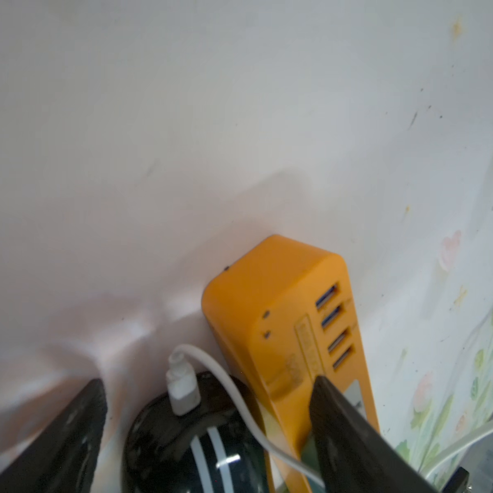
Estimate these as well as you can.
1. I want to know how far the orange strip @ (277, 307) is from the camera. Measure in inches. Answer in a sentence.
The estimated depth of the orange strip @ (277, 307) from the camera is 3.7 inches.
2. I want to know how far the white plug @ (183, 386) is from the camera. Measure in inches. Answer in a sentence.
The estimated depth of the white plug @ (183, 386) from the camera is 3.9 inches.
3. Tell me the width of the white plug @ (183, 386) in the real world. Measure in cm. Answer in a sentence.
In reality, the white plug @ (183, 386) is 1.1 centimetres wide.
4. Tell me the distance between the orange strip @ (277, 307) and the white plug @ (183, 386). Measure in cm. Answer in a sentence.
The distance from the orange strip @ (277, 307) to the white plug @ (183, 386) is 4.3 centimetres.
